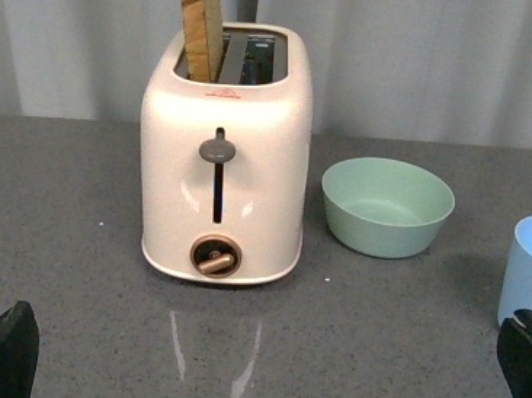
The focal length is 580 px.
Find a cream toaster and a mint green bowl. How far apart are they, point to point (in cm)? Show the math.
Cream toaster: at (223, 161), depth ~ 38.1 cm
Mint green bowl: at (387, 205), depth ~ 58.7 cm
Gap in the image plane ~ 17.3 cm
Depth gap = 58.7 - 38.1 = 20.6 cm
Straight-line distance = sqrt(gap in the image plane**2 + depth gap**2) = sqrt(17.3**2 + 20.6**2) = 26.9 cm
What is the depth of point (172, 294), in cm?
47.1
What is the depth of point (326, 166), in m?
0.683
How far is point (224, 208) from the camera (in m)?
0.421
